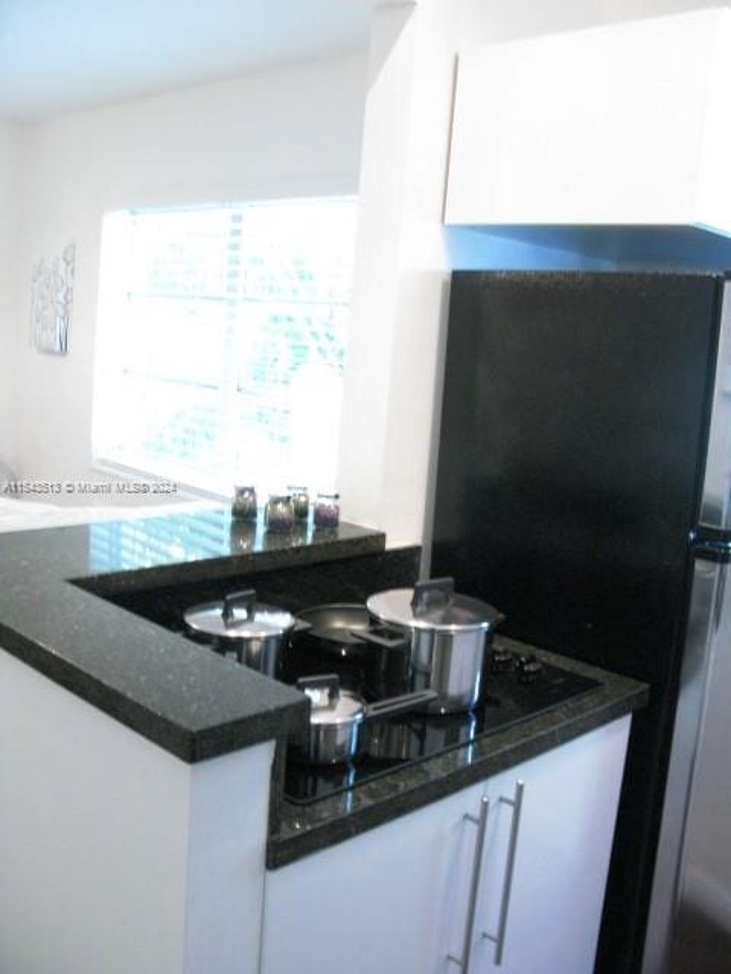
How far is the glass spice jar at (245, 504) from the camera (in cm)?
191.3
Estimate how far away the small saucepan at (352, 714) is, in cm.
127.2
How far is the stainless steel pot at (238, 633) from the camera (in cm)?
138.4
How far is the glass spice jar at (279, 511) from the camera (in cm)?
185.8
